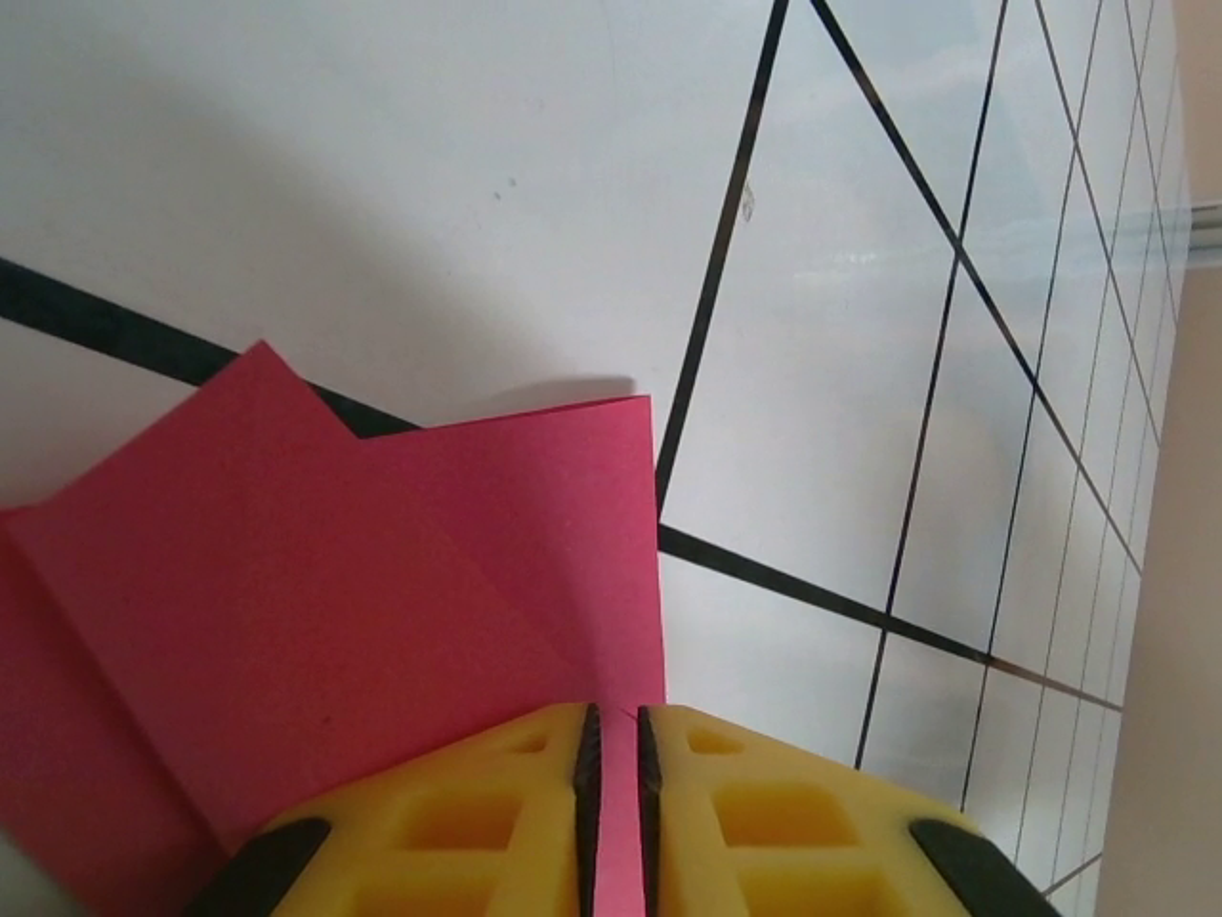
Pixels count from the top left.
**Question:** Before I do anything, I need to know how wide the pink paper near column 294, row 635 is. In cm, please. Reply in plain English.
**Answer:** My estimate is 3.0 centimeters.

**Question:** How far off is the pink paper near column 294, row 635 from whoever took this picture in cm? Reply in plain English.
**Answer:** Its depth is about 6.8 centimeters.

